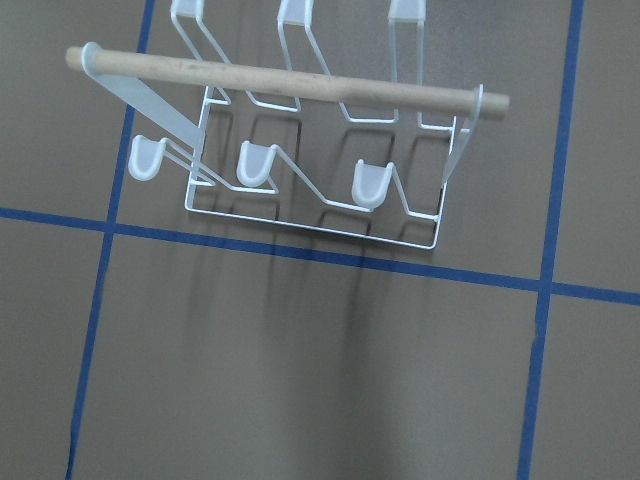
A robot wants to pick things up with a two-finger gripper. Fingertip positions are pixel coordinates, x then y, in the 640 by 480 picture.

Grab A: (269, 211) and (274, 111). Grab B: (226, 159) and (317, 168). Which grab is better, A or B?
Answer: B

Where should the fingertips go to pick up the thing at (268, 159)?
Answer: [[247, 207], [300, 145]]

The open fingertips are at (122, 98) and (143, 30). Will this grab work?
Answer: No

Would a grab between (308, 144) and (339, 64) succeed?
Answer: No

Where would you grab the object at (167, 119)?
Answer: [[223, 127], [245, 57]]

